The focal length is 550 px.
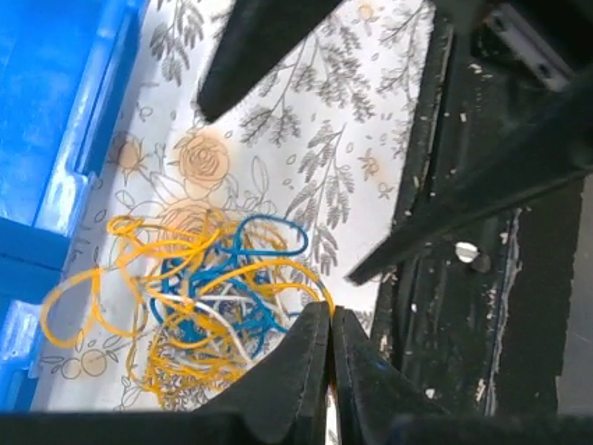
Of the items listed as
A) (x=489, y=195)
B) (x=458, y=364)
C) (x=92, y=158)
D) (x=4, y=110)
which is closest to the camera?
(x=489, y=195)

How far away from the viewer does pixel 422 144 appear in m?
0.342

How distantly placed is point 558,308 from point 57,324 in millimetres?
302

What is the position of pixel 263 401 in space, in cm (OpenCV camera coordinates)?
(-0.5, 2.7, 8.1)

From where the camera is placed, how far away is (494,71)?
14.42 inches

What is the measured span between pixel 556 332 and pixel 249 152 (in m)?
0.232

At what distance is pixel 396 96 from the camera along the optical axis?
1.105ft

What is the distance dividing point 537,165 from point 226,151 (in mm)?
204

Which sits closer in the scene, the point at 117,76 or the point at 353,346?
the point at 353,346

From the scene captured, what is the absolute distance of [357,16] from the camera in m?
0.337

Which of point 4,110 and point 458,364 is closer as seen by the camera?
point 4,110

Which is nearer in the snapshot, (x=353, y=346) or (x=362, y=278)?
(x=353, y=346)

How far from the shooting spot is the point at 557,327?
350mm

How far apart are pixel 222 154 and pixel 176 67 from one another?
0.051m

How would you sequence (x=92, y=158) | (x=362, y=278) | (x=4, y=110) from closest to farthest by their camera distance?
1. (x=362, y=278)
2. (x=92, y=158)
3. (x=4, y=110)

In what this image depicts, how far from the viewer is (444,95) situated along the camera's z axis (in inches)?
13.86

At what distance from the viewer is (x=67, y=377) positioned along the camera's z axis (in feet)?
0.858

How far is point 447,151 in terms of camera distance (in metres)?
0.347

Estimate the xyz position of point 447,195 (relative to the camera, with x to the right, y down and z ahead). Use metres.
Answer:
(0.038, -0.007, 0.135)

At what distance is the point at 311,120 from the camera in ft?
1.043

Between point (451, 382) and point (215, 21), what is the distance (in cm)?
25.0

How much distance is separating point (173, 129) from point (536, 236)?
9.41 inches

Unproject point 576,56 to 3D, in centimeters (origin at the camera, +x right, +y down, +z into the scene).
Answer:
(8.0, -4.8, 15.3)
